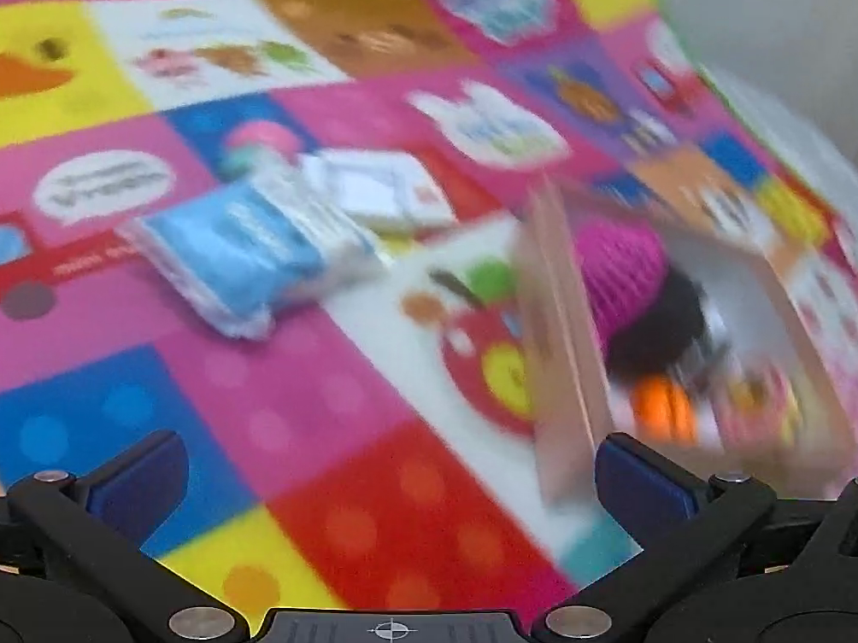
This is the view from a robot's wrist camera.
(1) Would someone who claims the black plush seen at x=669, y=318 lies left of the image centre be mistaken?
Solution: Yes.
(2) Say the pink basket seen at x=620, y=266 is blown rightward. Does it drift toward the middle or the edge of the image?
Solution: The edge.
(3) If the image were rotated by two quarter turns, would the blue packet seen at x=249, y=258 sit on the left or right?
Solution: Right.
(4) Which direction, as seen by the camera, would carry the blue packet seen at x=249, y=258 away from the orange ball seen at x=665, y=407 rather than toward it: left or right?
Solution: Left.
(5) Does moving the playmat seen at x=302, y=395 leftward, as the camera sees it, eat into the gap between it and the orange ball seen at x=665, y=407?
Solution: No.
(6) Asked to hand over the left-hand one of the two as seen in the picture, which would you give, the playmat seen at x=302, y=395 or the black plush seen at x=669, y=318?
Solution: The playmat.
